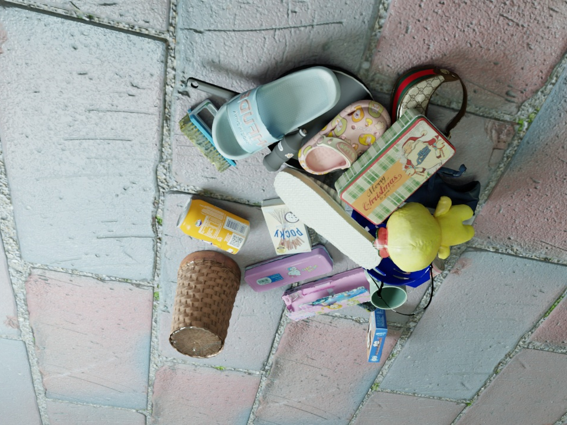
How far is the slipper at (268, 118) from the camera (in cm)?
91.9
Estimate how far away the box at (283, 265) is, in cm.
128.6
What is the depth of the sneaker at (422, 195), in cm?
107.5
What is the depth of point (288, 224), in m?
1.184
